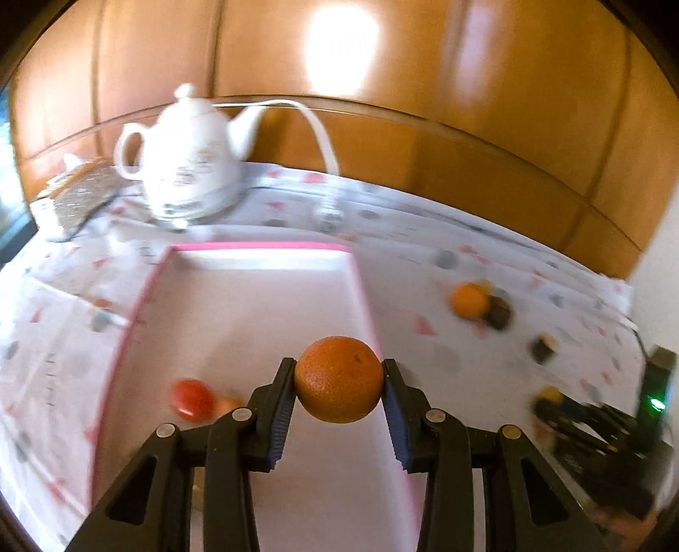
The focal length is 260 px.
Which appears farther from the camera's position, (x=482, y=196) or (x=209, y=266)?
(x=482, y=196)

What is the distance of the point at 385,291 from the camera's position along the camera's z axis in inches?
10.22

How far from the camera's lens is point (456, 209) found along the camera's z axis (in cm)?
40.4

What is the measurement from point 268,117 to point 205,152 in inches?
6.46

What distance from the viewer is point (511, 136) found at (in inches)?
12.11

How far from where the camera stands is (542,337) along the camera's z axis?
0.23 meters

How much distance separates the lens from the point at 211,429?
0.07 m

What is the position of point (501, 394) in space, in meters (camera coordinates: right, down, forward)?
(0.154, 0.093, 0.196)

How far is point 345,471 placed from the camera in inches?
5.37

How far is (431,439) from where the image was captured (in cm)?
6.8

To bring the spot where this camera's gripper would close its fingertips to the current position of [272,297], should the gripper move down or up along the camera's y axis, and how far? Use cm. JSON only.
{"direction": "up", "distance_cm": 3.3}

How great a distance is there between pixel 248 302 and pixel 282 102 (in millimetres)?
306

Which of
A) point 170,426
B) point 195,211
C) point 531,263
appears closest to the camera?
point 170,426

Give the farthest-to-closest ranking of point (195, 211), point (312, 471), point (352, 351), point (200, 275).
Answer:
point (195, 211) > point (200, 275) > point (312, 471) > point (352, 351)

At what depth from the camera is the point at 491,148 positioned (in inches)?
13.23

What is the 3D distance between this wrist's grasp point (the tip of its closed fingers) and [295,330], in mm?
86

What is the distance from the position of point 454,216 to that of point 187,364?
0.44 m

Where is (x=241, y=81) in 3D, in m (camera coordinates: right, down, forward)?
(-0.160, -0.359, 0.304)

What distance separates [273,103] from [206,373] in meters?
0.39

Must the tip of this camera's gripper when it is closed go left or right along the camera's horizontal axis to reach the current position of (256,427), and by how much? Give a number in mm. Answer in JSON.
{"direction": "left", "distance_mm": 26}

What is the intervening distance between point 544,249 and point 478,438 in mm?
540

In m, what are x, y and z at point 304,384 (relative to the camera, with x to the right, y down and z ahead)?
(-0.013, 0.036, 0.100)

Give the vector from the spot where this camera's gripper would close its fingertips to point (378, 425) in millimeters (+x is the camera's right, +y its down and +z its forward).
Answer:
(29, 54, 31)

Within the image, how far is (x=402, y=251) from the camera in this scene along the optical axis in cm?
30.8

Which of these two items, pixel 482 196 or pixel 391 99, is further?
pixel 482 196

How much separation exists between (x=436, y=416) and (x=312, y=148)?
1.414 ft
